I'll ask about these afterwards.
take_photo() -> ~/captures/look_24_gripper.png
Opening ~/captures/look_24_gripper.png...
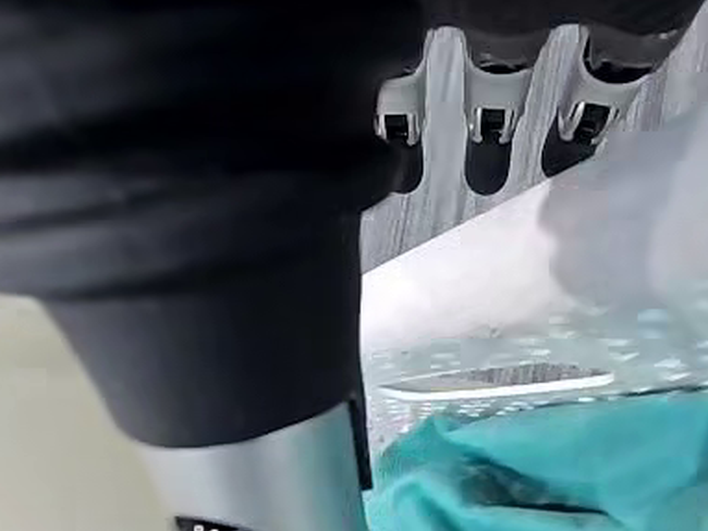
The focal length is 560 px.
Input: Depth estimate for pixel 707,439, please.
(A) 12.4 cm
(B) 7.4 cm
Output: A
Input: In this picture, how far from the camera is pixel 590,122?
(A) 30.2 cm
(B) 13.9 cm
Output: B
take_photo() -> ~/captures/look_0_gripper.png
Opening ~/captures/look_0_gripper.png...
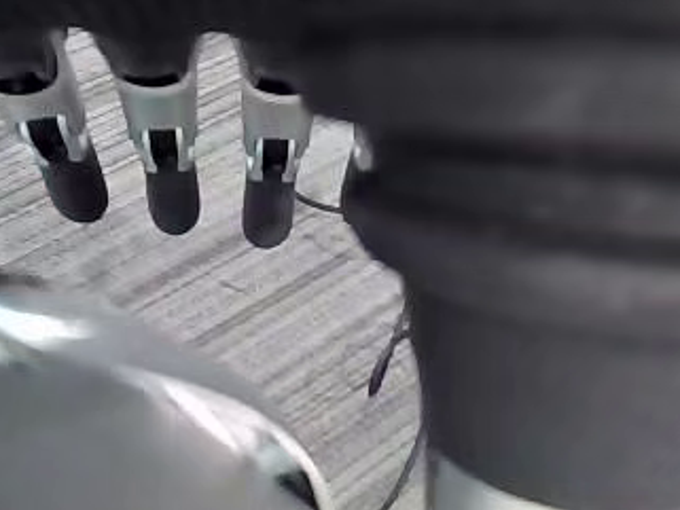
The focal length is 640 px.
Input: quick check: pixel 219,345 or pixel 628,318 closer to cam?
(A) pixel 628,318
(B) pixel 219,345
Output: A
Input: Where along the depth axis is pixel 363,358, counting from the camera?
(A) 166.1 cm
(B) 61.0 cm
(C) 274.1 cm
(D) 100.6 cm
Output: B
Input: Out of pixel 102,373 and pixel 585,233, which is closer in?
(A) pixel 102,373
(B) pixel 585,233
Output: B
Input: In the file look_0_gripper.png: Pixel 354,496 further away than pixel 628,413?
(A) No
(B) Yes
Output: B
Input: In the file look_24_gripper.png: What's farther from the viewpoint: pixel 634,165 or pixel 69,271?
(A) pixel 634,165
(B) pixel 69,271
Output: A
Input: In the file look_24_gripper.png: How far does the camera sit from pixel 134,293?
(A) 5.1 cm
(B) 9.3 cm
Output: A
